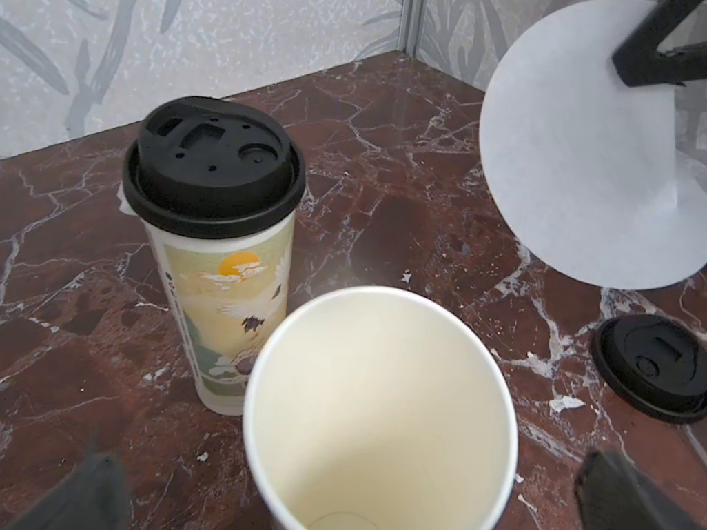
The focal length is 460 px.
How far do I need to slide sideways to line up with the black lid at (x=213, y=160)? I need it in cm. left 6.5
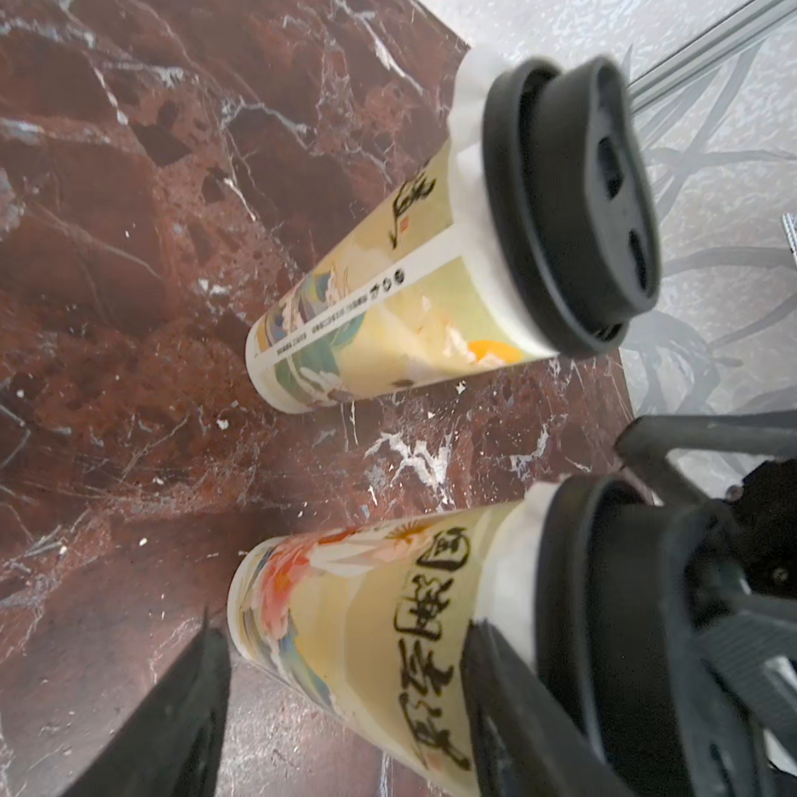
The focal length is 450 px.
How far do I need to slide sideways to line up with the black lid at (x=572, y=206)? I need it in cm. right 5.8
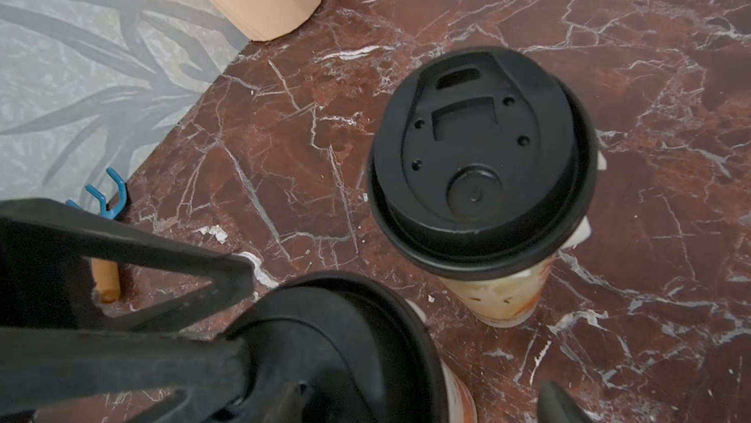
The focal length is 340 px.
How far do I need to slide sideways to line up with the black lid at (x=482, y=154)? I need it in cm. right 2.2
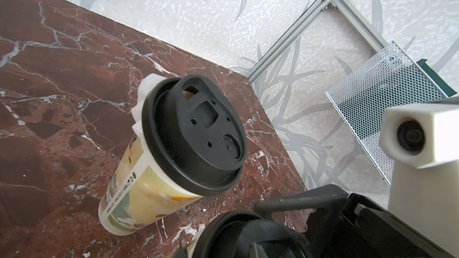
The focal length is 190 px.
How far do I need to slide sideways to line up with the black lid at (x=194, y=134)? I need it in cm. left 1.4
